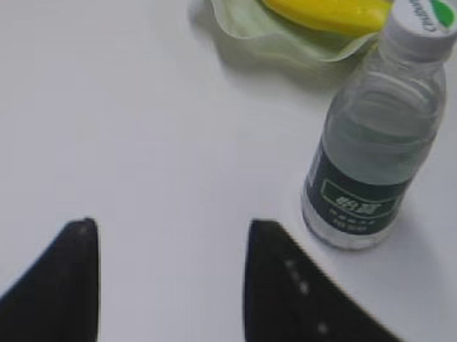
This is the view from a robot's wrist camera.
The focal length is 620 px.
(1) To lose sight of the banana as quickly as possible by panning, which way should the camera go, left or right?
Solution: left
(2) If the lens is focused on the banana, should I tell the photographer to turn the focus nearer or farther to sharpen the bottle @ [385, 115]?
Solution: nearer
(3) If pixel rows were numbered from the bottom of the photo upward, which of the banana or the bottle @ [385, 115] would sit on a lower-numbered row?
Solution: the bottle
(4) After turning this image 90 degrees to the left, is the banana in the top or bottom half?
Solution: top
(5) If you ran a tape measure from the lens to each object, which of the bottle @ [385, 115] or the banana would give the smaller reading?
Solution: the bottle
